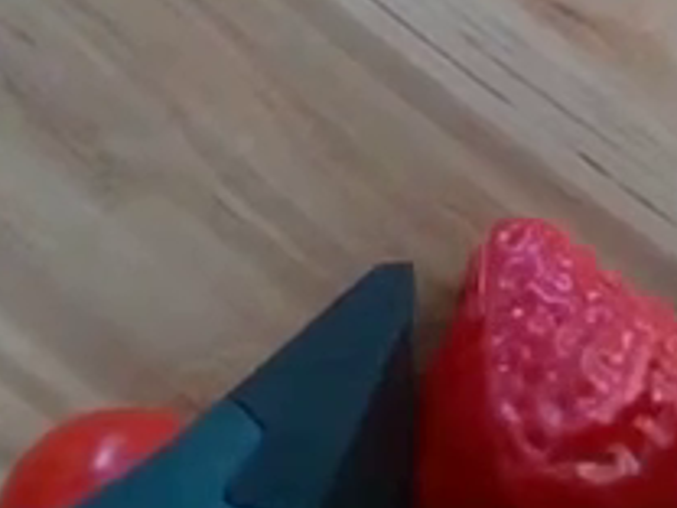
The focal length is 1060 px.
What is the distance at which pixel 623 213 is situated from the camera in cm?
11.3

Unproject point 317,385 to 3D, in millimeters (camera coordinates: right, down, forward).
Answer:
(-1, 9, 79)

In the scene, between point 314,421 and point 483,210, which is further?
point 483,210

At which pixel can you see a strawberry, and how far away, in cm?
(571, 395), 8.9 cm

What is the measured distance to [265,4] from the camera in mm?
118

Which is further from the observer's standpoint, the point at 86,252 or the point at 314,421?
the point at 86,252

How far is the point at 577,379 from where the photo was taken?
0.090 meters

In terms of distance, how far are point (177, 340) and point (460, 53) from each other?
4.3cm

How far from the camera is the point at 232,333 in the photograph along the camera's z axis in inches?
4.61

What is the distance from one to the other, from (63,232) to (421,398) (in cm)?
4.5

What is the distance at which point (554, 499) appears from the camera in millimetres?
87

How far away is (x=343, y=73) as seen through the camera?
11.6cm

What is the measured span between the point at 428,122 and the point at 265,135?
0.70 inches

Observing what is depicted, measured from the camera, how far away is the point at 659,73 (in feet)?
0.369

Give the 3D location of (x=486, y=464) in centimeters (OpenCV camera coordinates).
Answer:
(1.3, 1.7, 9.0)

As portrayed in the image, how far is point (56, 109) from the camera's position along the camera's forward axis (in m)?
0.120
